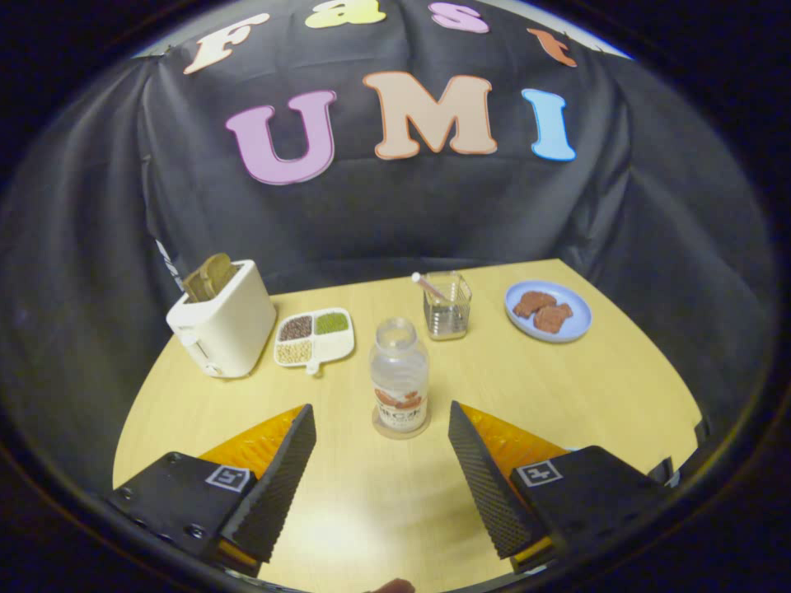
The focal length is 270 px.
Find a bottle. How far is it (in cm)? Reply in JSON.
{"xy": [399, 377], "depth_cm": 25.1}
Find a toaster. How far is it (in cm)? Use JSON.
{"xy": [224, 324], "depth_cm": 37.3}
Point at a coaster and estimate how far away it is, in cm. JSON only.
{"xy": [401, 436], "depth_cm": 32.4}
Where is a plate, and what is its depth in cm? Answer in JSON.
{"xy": [573, 329], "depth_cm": 44.8}
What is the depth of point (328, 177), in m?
0.620
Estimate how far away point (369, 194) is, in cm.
65.8
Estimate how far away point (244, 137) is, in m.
0.509
